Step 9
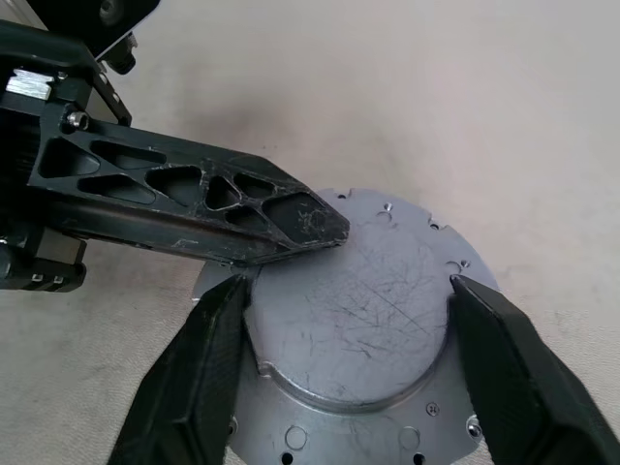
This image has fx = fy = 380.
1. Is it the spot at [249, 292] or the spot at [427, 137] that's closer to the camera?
The spot at [249, 292]
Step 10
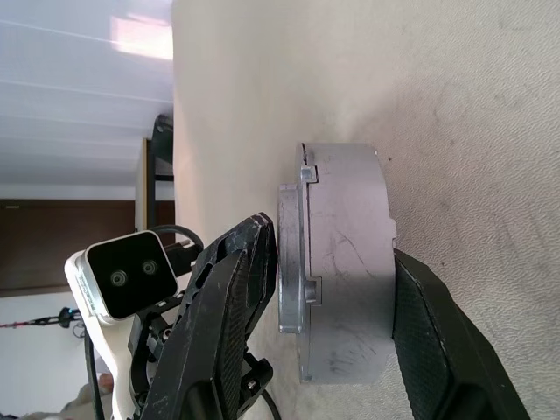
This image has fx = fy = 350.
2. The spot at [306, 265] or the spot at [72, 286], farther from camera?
The spot at [72, 286]
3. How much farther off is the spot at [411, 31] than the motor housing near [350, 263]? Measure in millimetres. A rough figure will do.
54 mm
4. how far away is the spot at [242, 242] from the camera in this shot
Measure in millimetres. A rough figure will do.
101 mm
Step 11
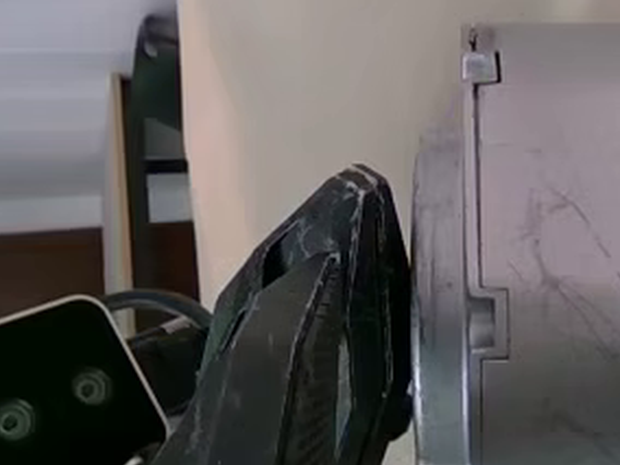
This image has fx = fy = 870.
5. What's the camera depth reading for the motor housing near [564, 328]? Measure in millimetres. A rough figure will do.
81 mm
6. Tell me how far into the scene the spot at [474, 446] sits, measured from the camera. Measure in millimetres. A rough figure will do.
85 mm
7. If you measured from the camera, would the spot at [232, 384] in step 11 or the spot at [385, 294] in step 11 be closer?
The spot at [232, 384] in step 11
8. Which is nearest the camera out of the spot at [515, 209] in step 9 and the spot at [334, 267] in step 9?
The spot at [334, 267] in step 9
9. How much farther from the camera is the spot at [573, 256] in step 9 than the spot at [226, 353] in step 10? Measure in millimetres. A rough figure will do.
97 mm
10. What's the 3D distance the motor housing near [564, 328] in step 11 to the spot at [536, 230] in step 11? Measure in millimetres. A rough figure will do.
10 mm
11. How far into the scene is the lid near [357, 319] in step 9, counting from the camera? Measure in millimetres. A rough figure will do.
94 mm
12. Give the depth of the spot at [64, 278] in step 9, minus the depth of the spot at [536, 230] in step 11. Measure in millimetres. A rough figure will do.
21 mm
